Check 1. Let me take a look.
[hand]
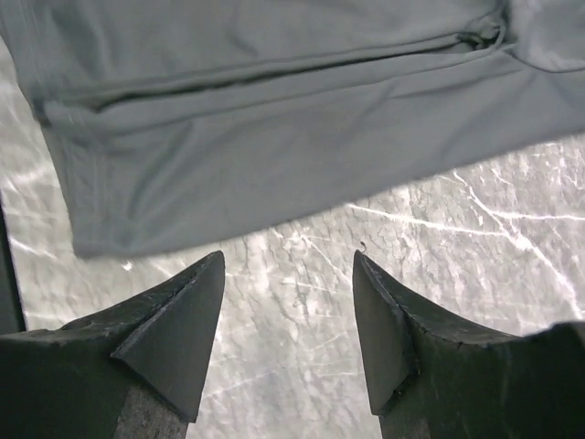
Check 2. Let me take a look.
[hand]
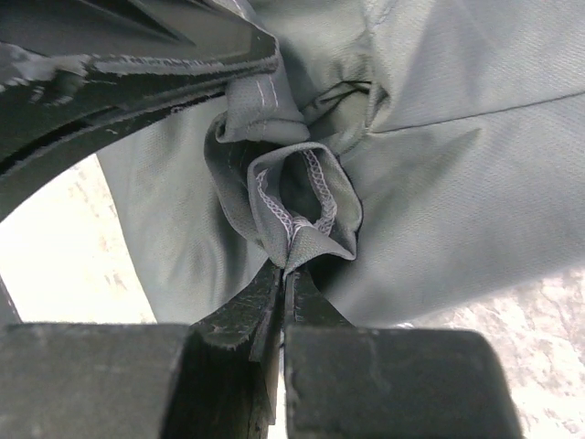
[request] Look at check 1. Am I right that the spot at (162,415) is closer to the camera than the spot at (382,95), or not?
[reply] yes
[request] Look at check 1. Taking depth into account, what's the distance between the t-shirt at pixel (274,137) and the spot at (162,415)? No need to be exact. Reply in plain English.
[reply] Looks like 242mm.
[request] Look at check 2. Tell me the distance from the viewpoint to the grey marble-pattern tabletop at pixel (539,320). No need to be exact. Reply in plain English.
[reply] The camera is 159mm from the grey marble-pattern tabletop at pixel (539,320).
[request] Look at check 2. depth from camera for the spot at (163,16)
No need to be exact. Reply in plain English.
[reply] Depth: 103mm.
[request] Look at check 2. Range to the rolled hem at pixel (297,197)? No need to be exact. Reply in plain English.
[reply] Depth: 160mm.
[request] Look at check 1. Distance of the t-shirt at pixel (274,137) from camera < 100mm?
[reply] no
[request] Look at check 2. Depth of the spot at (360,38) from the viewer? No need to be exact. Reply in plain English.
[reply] The spot at (360,38) sits about 157mm away.
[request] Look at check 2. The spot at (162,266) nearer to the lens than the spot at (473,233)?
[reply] no
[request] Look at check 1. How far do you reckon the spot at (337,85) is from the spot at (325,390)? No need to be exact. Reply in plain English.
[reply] approx 261mm
